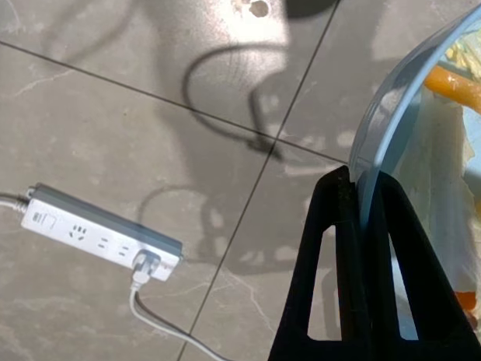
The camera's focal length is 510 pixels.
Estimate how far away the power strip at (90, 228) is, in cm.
66.2
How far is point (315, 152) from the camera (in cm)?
68.4
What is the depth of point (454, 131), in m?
0.142
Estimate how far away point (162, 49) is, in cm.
58.6
